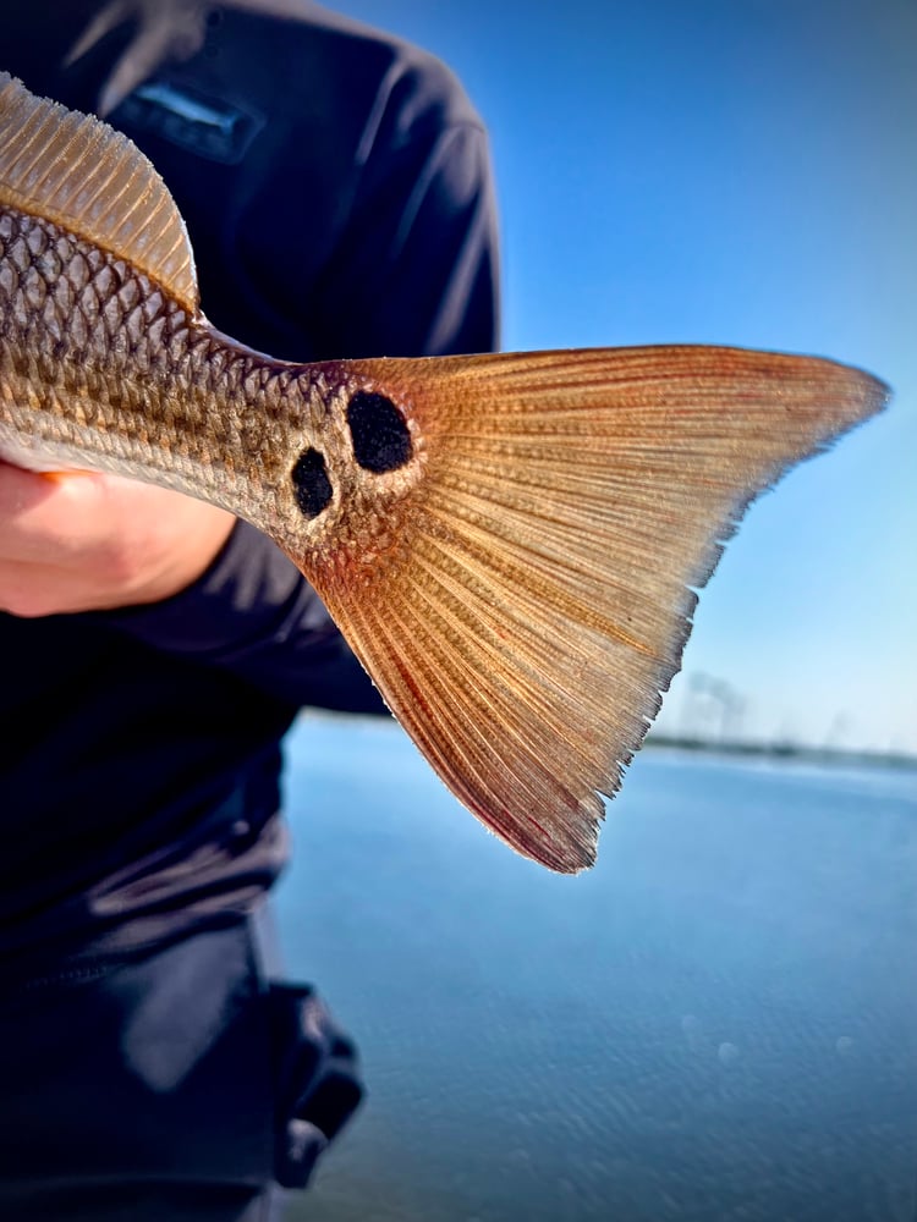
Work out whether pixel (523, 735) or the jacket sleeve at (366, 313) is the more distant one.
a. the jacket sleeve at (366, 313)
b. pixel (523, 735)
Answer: a
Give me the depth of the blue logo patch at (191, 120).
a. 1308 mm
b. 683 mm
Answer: b
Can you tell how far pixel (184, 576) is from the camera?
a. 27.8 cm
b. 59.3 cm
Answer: b
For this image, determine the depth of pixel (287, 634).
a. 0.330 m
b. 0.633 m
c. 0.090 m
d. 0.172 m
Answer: b
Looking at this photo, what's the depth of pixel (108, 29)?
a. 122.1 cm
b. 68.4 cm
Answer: b
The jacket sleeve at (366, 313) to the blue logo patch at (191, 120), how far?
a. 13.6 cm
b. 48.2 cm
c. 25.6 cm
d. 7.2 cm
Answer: a
